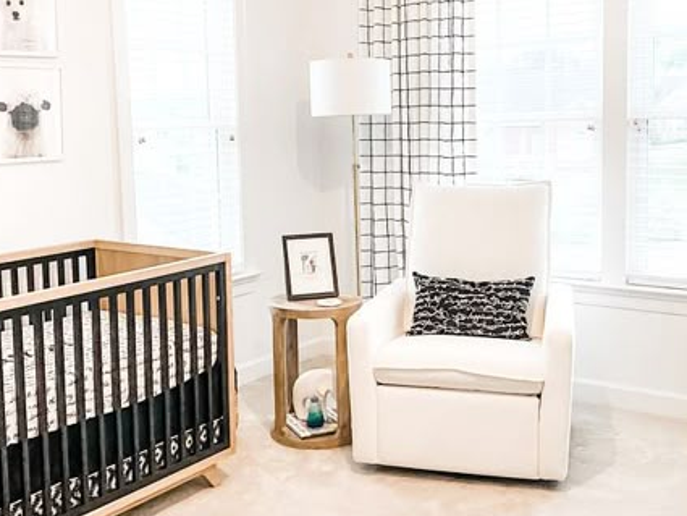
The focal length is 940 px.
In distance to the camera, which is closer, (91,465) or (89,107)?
(91,465)

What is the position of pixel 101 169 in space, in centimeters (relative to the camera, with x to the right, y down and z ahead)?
(-100, -37, 386)

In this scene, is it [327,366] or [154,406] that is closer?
[154,406]

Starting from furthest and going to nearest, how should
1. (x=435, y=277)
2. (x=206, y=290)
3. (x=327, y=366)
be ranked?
(x=327, y=366) → (x=435, y=277) → (x=206, y=290)

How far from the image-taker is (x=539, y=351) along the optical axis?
3321 mm

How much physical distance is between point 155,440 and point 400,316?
1128 mm

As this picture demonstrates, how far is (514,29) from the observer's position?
166 inches

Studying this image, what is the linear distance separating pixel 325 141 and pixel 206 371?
1.98 m

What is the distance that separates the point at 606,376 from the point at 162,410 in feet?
6.76

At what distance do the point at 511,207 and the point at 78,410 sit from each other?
1.89m

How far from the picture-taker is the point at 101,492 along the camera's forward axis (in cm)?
289

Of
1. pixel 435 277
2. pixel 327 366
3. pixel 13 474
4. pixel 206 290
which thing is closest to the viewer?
pixel 13 474

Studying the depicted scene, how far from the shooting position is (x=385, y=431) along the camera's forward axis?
11.0ft

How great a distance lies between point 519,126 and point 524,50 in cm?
34

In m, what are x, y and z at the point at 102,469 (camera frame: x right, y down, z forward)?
(-0.73, 0.64, 2.89)

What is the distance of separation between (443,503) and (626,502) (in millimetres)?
602

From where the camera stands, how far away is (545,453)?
3218mm

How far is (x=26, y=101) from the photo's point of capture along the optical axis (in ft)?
11.6

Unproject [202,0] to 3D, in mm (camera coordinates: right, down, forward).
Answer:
(-635, -1160, 4190)

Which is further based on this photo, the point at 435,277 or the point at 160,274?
the point at 435,277

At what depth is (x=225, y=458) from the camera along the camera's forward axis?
3374 millimetres

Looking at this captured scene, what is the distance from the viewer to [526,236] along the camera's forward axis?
3778mm

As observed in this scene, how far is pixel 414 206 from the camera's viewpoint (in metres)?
3.98
